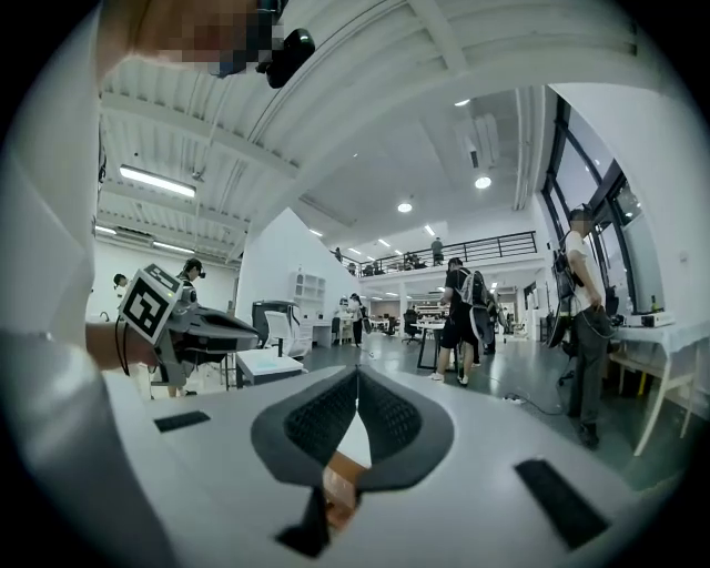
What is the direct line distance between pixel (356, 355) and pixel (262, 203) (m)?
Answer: It comes to 3.67 m.
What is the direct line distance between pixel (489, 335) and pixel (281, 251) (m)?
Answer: It comes to 4.33 m.
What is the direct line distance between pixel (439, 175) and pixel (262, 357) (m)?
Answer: It comes to 7.10 m.
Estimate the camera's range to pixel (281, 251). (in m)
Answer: About 3.84 m.
